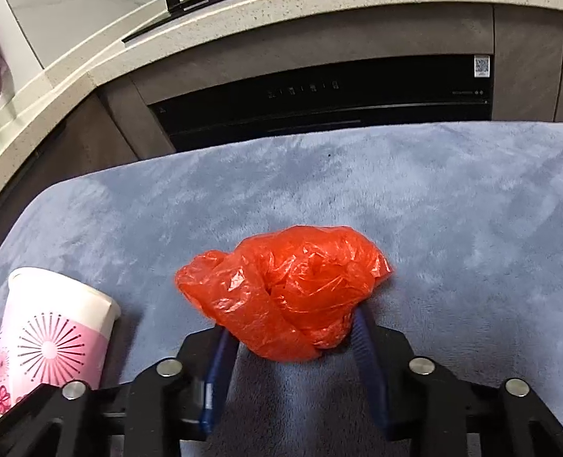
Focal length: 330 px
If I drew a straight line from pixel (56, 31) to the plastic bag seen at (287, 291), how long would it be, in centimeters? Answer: approximately 80 cm
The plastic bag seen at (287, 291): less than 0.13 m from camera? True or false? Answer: true
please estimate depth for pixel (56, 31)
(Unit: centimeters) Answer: approximately 51 cm
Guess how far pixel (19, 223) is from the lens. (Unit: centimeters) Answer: approximately 29 cm
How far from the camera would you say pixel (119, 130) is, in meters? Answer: approximately 0.60 m
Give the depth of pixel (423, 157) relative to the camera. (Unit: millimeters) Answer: approximately 173 mm
